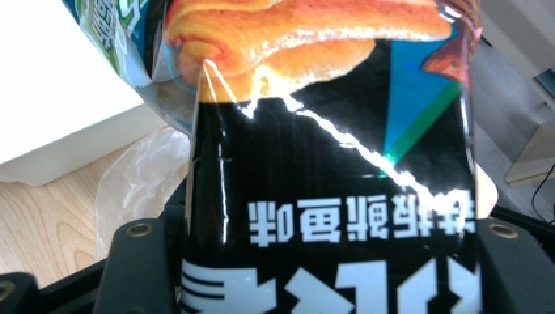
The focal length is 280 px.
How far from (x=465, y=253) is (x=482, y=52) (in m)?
2.101

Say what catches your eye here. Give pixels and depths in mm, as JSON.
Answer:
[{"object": "snack bag", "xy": [327, 162], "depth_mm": 59}]

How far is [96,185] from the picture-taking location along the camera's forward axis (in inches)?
10.07

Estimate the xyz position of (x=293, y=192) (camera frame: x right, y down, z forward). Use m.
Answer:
(0.004, 0.007, 0.058)

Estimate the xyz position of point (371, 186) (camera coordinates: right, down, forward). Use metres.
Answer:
(0.020, 0.006, 0.059)

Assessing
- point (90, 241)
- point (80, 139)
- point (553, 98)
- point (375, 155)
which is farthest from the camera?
point (553, 98)

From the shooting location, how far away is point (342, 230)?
59 mm

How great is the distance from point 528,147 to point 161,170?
6.104 feet

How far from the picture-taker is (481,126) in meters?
1.429

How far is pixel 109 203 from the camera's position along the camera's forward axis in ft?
0.694

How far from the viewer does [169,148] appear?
0.213 meters

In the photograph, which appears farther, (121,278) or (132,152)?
(132,152)

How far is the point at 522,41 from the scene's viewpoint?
1024mm

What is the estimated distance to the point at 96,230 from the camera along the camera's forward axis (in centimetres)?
20.2

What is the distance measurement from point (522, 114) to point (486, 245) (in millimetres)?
2032

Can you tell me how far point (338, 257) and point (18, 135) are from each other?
291 mm

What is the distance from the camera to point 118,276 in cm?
6.1

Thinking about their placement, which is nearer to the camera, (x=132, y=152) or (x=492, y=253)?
(x=492, y=253)
